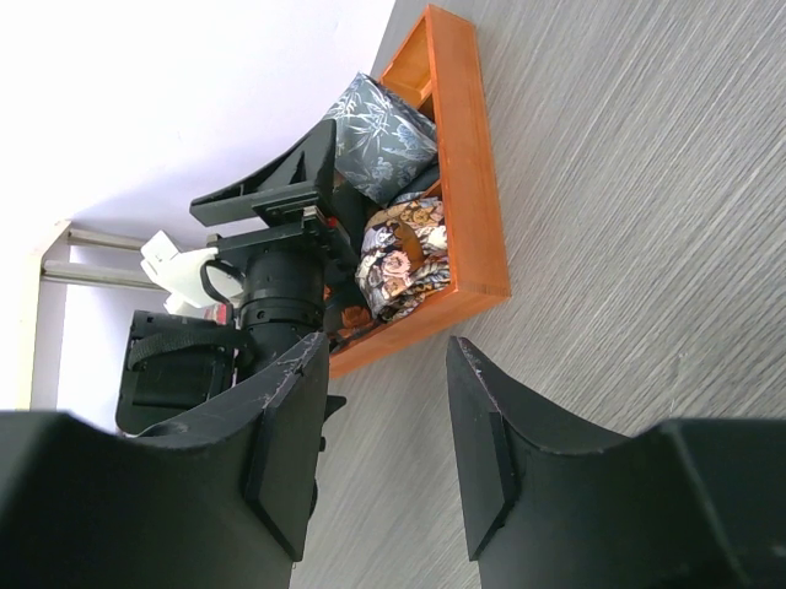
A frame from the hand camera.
how far to the fabric at 386,141 from the fingertips
(in cm) Tell me briefly. Straight-line range from the fingertips to the fabric at 386,141: 25cm.
